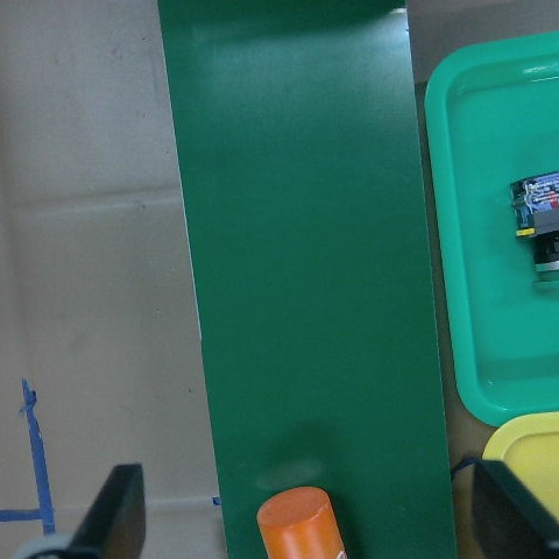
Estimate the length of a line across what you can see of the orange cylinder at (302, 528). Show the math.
True span ≈ 4.4 cm
Endpoints: (264, 540), (334, 519)
Apparent span = √((334 - 264)² + (540 - 519)²) = 73 px
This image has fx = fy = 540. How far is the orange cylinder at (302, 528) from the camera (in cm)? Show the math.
Distance = focal length · true span / apparent span = 540 · 4.4 / 73 = 32.5 cm
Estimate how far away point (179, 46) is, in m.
0.33
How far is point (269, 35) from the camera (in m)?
0.32
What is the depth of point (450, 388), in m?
0.41
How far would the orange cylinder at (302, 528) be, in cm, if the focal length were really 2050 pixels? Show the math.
Distance = focal length · true span / apparent span = 2050 · 4.4 / 73 = 123.6 cm
